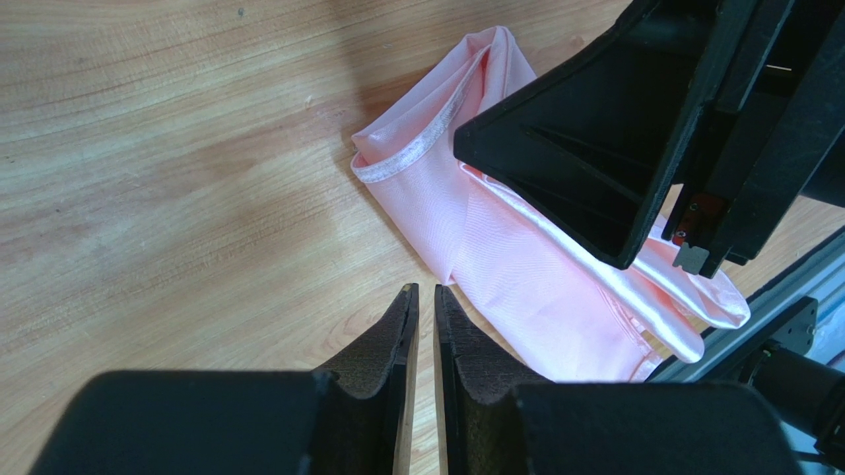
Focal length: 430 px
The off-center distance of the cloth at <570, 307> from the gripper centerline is 0.092 meters right.
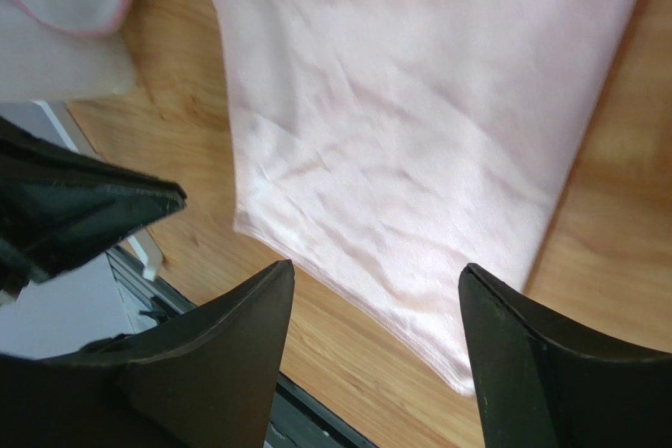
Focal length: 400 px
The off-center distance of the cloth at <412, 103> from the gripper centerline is 0.019 meters right.
